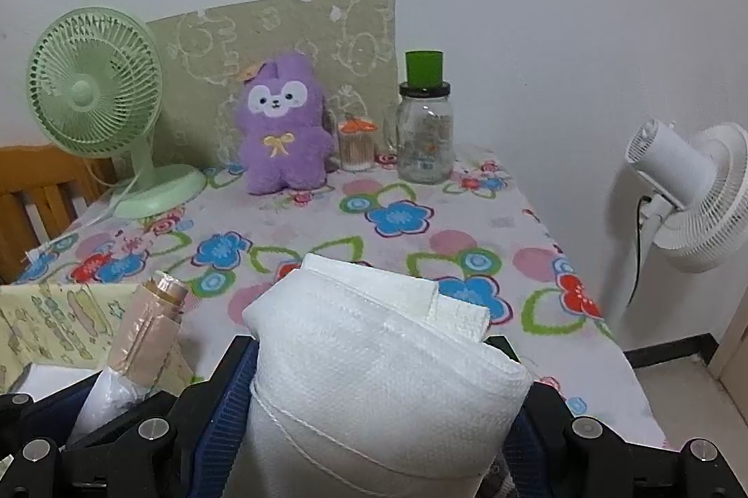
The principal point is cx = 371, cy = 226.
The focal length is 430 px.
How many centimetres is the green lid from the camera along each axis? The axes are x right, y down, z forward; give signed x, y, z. (7.5, -23.1, 53.5)
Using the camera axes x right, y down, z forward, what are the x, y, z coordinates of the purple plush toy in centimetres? (-11.7, -13.0, 58.9)
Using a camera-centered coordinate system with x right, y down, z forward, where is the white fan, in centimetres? (57.7, -9.1, 54.1)
